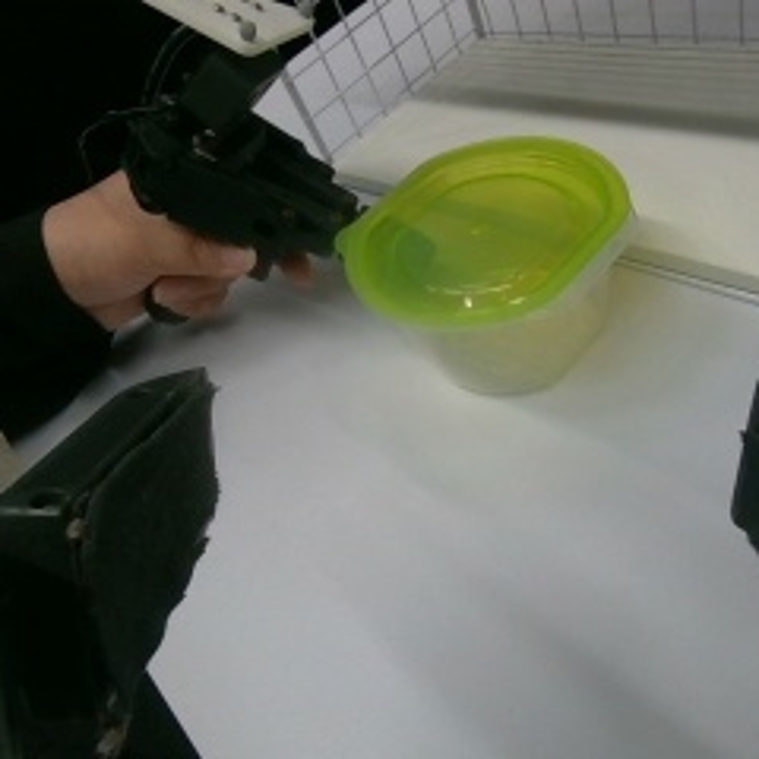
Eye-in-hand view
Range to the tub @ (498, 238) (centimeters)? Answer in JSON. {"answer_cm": 25.2}
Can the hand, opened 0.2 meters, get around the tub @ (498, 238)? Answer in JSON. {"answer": true}
